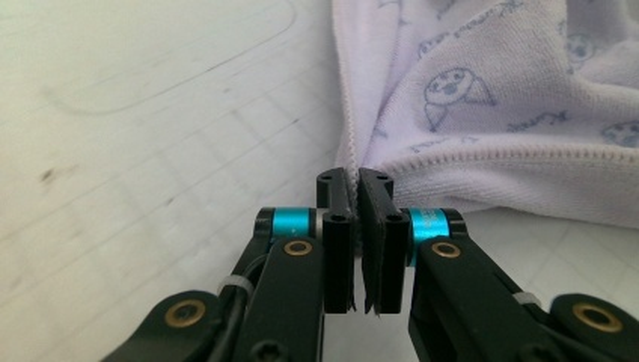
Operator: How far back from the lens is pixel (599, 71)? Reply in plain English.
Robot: The range from the camera to pixel (599, 71) is 16.1 cm.
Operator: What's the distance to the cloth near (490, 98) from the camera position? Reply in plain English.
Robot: In camera coordinates, the cloth near (490, 98) has a depth of 14.2 cm.
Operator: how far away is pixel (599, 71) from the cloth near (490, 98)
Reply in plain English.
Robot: The distance of the cloth near (490, 98) from pixel (599, 71) is about 6.9 cm.
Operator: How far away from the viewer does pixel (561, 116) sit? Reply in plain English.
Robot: Pixel (561, 116) sits 14.3 cm from the camera.
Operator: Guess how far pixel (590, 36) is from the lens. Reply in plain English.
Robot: The distance between the camera and pixel (590, 36) comes out to 17.3 cm.
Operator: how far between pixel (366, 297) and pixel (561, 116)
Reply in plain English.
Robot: Going straight from pixel (366, 297) to pixel (561, 116) covers 12.4 cm.
